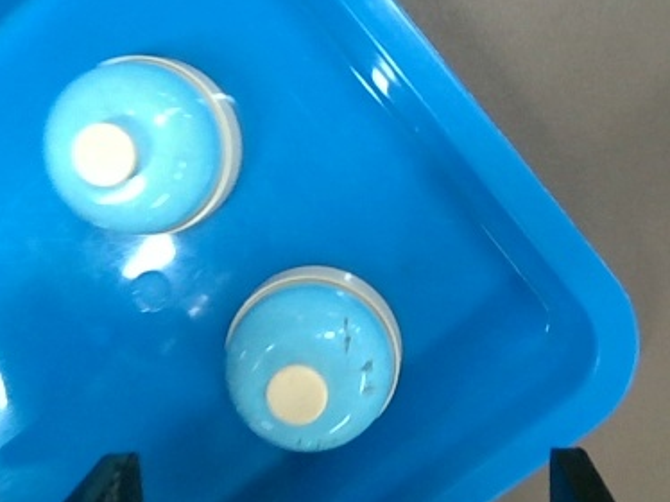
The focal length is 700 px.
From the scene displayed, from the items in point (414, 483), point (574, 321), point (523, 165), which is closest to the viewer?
point (523, 165)

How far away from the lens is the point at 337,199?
256 mm

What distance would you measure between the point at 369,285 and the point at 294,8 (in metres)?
0.10

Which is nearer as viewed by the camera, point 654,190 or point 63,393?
point 654,190

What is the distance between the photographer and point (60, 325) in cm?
28.0

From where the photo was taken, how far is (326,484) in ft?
0.91

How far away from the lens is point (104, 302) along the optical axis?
0.28m

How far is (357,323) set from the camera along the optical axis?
23.4 cm

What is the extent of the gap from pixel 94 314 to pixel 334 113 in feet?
0.40

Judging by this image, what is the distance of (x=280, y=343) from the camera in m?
0.23

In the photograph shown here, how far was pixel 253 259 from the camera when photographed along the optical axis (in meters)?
0.27

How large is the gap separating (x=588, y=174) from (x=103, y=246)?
0.18m

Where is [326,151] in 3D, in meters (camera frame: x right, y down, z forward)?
(-0.003, -0.037, 0.253)

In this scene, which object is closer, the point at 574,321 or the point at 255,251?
the point at 574,321

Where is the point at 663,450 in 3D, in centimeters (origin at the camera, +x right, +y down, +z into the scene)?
(12.8, 7.8, 26.3)

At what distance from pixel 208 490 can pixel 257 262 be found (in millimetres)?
97

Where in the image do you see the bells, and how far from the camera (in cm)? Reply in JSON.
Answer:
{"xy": [314, 359], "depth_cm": 23.0}

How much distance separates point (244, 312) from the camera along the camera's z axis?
0.25 meters
